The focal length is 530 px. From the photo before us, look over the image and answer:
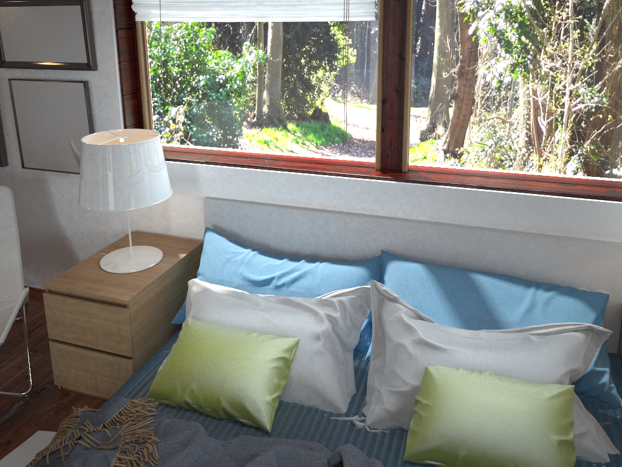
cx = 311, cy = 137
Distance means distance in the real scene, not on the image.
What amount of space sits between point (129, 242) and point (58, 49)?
3.51 ft

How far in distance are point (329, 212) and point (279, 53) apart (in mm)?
780

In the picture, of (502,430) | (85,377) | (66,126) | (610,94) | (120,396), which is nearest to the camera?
(502,430)

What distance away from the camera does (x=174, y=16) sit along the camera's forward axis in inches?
102

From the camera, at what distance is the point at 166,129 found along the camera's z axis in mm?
2797

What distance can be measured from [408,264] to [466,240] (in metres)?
0.26

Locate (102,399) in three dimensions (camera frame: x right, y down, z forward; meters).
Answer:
(-0.90, 1.14, 2.30)

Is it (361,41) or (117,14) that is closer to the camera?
(361,41)

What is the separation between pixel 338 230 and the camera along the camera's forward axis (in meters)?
2.40

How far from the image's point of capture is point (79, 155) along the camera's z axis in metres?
2.80

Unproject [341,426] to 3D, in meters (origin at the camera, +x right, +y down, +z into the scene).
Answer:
(0.10, 0.95, 1.73)

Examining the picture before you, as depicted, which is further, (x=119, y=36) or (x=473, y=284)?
(x=119, y=36)

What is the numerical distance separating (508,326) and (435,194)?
1.89 feet

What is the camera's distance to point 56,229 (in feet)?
9.88

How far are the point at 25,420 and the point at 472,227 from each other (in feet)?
6.60

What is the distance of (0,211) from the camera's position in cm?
264

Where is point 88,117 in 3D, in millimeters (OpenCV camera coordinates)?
(-1140, -103, 2714)

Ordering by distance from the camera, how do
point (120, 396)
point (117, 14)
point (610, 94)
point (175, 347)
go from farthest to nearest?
point (117, 14) > point (610, 94) > point (175, 347) > point (120, 396)

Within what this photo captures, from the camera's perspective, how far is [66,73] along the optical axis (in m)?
2.76

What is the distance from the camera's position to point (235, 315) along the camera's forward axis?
6.62 feet

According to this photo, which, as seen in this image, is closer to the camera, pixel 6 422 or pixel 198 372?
pixel 198 372

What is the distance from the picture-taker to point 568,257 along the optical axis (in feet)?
6.89

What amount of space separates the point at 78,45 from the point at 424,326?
209cm
